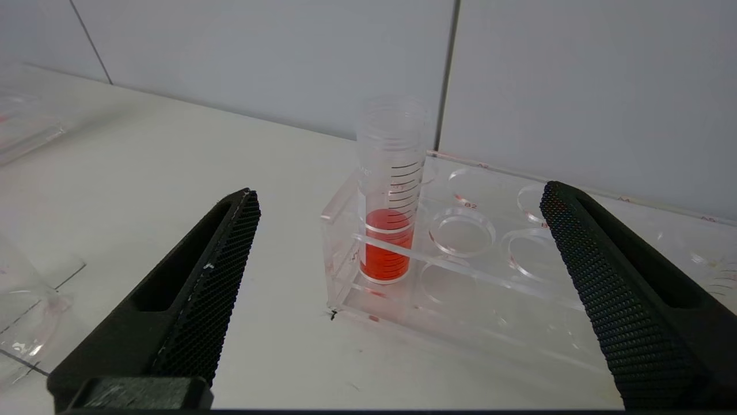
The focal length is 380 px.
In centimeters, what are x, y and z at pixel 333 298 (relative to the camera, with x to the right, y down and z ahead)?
(-2.2, 4.9, 21.4)

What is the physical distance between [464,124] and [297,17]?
0.537ft

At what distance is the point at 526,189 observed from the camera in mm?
302

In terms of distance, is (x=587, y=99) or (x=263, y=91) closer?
(x=587, y=99)

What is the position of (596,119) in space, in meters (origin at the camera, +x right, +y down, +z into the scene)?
(0.164, -0.068, 0.272)

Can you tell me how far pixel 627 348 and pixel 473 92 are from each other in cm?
24.7

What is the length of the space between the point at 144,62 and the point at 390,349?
40.5 cm

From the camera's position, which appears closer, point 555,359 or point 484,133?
point 555,359

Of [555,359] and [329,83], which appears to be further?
[329,83]

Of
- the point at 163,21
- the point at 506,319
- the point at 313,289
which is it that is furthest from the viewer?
the point at 163,21

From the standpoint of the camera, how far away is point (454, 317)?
21.4 centimetres

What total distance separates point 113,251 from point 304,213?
0.131 m

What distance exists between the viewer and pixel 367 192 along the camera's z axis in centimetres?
16.1

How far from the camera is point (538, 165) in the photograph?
0.311 meters

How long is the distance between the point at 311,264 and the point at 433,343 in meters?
0.092

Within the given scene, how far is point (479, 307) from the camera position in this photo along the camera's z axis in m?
0.215

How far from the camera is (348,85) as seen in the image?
0.330 metres

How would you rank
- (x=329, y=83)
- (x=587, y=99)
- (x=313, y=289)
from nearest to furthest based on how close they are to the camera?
(x=313, y=289) → (x=587, y=99) → (x=329, y=83)

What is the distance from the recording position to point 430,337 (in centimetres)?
20.8

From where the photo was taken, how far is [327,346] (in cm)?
20.4

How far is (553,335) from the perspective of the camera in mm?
206

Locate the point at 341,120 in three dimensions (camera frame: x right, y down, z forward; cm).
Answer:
(-2.9, -8.7, 35.8)

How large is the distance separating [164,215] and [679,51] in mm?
364
